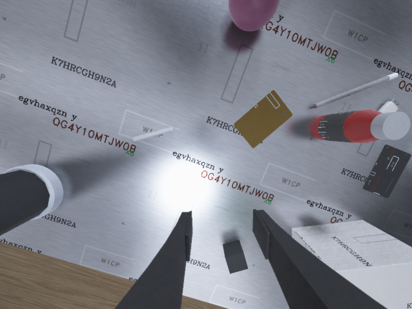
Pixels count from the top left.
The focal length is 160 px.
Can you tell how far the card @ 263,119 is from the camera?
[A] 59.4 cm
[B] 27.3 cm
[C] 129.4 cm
[B] 27.3 cm
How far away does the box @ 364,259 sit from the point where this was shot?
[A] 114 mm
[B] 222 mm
[B] 222 mm
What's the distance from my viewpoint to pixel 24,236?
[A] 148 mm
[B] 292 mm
[B] 292 mm
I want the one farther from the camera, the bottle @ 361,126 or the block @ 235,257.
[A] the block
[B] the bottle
[A] the block
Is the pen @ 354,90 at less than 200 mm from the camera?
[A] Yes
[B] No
[B] No
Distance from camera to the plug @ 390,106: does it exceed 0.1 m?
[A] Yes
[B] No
[A] Yes
